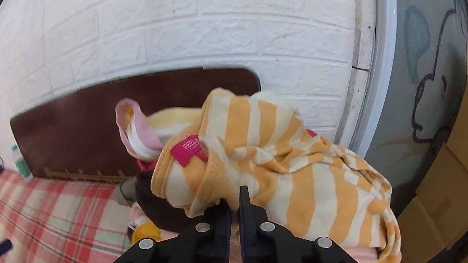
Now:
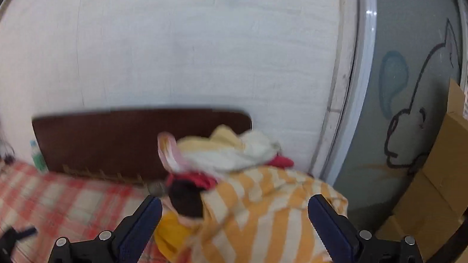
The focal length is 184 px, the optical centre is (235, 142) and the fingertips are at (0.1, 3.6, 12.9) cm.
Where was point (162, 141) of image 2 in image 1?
[125, 114]
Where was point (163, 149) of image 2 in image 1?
[126, 125]
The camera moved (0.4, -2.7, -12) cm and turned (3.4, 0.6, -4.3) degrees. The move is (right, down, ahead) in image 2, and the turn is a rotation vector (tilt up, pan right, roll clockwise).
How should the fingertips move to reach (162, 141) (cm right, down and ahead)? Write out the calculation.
Match in image 1: (125, 114)
Lens distortion: too large to triangulate
Depth ≈ 27.9 cm
Right of the camera ≈ -11.7 cm
Down from the camera ≈ -0.2 cm
Offset = (right, down, depth) - fingertips = (-11.7, -0.2, 27.9) - (0.1, 3.6, 12.9) = (-11.8, -3.8, 15.0) cm
Is that point where the fingertips would close? no
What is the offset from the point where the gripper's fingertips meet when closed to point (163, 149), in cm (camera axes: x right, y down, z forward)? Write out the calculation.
Match in image 1: (126, 125)
Lens distortion: too large to triangulate
Depth ≈ 27.3 cm
Right of the camera ≈ -11.2 cm
Down from the camera ≈ 1.1 cm
Offset = (right, down, depth) - fingertips = (-11.2, 1.1, 27.3) - (0.1, 3.6, 12.9) = (-11.3, -2.5, 14.4) cm
Is that point where the fingertips would close? no
